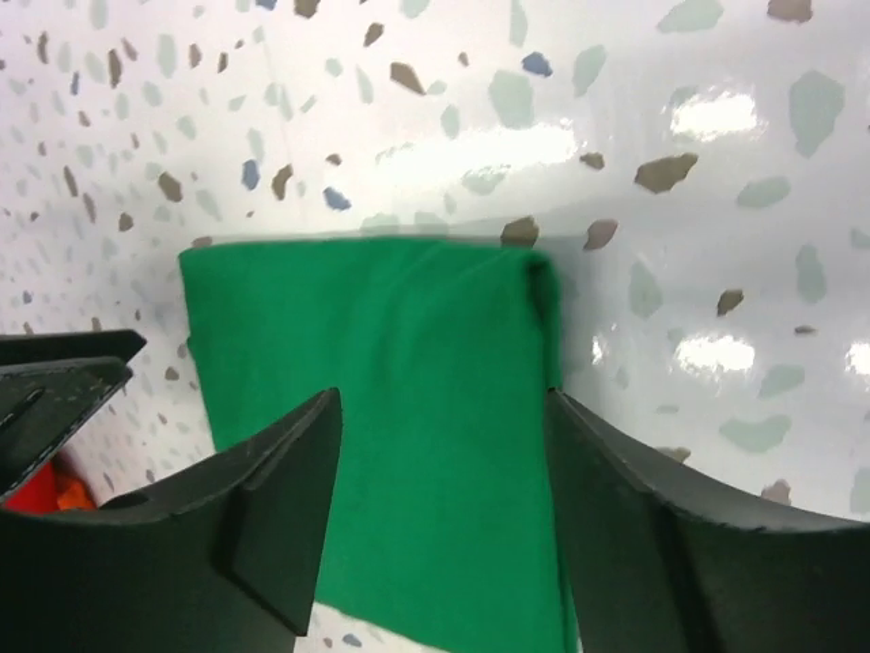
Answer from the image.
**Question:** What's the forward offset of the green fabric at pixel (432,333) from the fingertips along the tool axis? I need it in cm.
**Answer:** 5.6

